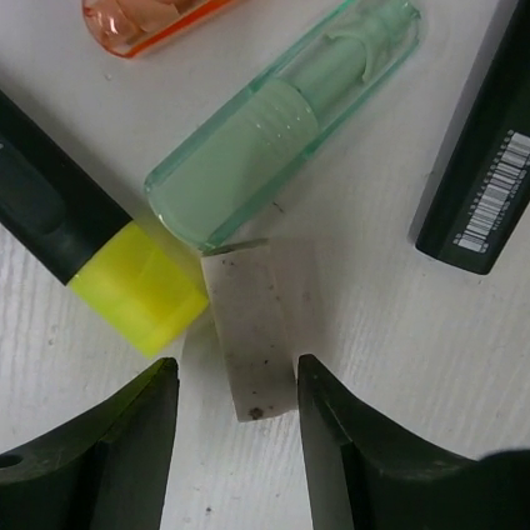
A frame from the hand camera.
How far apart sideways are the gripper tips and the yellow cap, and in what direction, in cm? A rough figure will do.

left: 3

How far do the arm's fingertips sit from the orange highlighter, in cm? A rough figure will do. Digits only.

10

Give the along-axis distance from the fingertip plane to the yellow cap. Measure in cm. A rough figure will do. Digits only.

1

